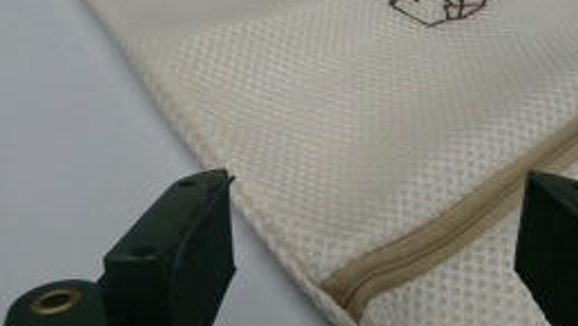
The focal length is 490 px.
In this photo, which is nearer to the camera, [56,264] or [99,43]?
[56,264]

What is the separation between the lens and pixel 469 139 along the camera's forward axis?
17.7cm

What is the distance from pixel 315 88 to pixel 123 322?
14.7 centimetres

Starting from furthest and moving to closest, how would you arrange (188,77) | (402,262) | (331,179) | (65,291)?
(188,77), (331,179), (402,262), (65,291)

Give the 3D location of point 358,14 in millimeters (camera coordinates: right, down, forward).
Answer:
(35, -73, 240)

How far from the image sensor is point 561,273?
0.08 m

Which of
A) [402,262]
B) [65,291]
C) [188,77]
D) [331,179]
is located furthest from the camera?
[188,77]

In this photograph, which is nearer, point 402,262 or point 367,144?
point 402,262

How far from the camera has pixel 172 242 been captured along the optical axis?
0.241 ft

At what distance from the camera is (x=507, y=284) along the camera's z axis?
128mm

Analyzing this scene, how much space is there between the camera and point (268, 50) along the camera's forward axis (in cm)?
21.8

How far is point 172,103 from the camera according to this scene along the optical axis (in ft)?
0.64

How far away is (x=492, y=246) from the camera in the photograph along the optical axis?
141 millimetres

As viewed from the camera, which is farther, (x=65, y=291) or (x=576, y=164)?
(x=576, y=164)

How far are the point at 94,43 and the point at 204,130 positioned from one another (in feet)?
0.25

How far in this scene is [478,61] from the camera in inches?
8.46

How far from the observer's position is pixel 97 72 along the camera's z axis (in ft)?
0.69

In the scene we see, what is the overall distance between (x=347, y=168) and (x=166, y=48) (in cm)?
10.2

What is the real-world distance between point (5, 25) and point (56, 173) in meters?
0.10

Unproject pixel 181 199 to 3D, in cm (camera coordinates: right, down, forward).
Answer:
(-1.9, 0.7, 8.9)

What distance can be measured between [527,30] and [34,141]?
22.4 cm

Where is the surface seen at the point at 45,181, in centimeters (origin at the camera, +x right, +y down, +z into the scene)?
(-8.2, 0.7, 17.2)

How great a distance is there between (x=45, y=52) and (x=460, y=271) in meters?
0.19
